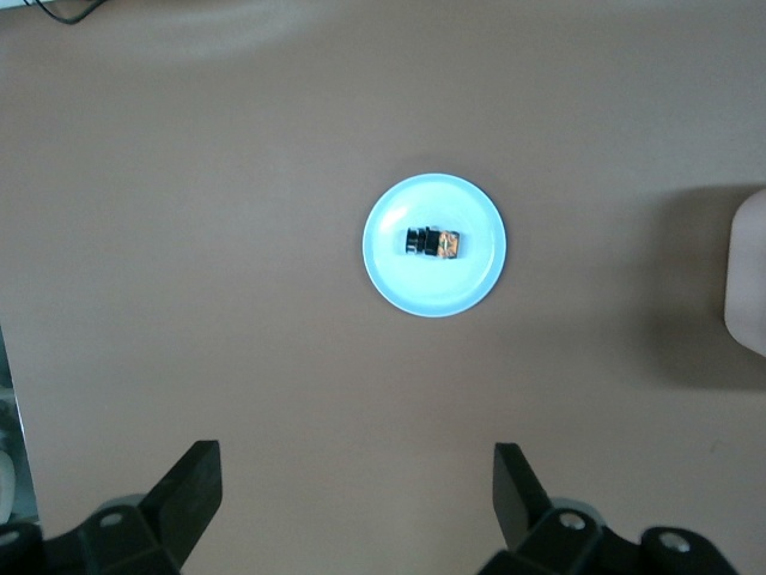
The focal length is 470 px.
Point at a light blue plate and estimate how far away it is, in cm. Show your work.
Location: (429, 286)
Endpoints: (363, 245), (505, 245)
Apparent size = 505 - 363 = 142 px
Actual size ≈ 18.4 cm
Depth = focal length · actual size / apparent size = 470 · 18.4 / 142 = 60.9 cm
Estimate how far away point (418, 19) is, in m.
0.582
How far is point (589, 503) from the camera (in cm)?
63.5
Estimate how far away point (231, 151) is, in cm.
64.0
